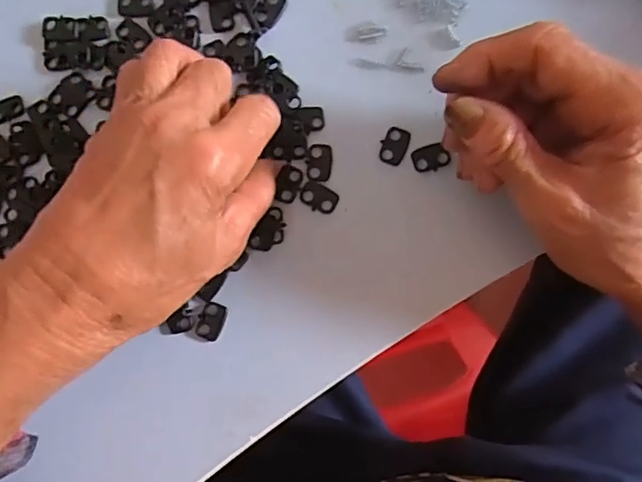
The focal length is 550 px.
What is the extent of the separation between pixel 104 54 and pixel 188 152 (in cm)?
12.1

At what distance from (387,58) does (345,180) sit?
0.064 metres

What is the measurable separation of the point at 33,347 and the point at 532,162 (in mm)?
192

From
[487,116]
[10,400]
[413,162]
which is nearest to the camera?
[10,400]

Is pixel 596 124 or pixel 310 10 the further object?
pixel 310 10

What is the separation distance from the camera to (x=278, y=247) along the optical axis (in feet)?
0.895

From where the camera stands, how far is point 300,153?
274 millimetres

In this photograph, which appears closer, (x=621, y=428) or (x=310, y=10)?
(x=310, y=10)

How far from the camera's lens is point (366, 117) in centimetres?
27.4

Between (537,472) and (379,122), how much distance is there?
0.873 feet

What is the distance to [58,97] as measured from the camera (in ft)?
0.922

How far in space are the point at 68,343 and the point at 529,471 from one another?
319 mm

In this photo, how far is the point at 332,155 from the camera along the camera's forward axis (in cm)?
27.4

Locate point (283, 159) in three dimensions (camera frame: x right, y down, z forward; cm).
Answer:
(-1.8, -4.0, 27.4)

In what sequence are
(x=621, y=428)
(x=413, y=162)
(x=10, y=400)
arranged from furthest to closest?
1. (x=621, y=428)
2. (x=413, y=162)
3. (x=10, y=400)

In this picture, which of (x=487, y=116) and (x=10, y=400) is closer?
(x=10, y=400)

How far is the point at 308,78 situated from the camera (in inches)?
10.88

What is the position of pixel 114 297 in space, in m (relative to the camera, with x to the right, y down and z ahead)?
(-0.071, 0.020, 0.192)

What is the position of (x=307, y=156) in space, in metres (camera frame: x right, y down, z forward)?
(-0.007, -0.042, 0.274)

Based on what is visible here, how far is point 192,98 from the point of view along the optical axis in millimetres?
215

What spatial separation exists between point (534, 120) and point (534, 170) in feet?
0.136

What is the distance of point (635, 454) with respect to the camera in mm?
389

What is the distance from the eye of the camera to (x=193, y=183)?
19.5cm
